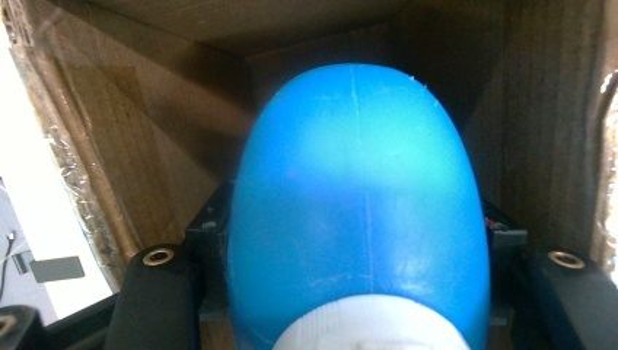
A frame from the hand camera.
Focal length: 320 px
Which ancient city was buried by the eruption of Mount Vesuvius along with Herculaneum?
Pompeii

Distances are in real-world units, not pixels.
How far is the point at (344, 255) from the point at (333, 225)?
0.7 cm

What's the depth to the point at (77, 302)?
29.1 cm

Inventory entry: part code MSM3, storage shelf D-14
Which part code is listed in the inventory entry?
MSM3

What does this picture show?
It shows a rounded blue plastic-looking object with a white part, between black gripper fingers over an open cardboard box.

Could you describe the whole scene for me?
A smooth, rounded blue object with a white part at its near end sits between the black fingers of a gripper. Behind it is the inside of a brown cardboard box, with shiny clear tape along its edges. Part of a pale surface shows outside the box on the left.

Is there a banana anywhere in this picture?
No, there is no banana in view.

